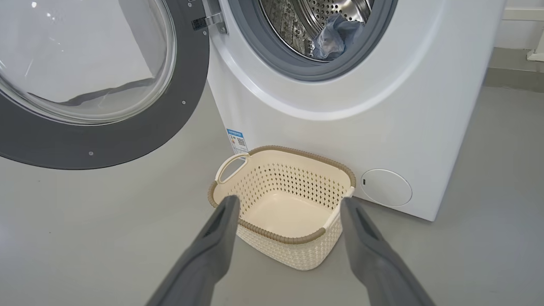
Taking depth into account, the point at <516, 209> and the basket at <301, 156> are 45 cm apart.
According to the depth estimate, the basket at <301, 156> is 57 cm from the camera.
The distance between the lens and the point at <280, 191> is 65 cm.
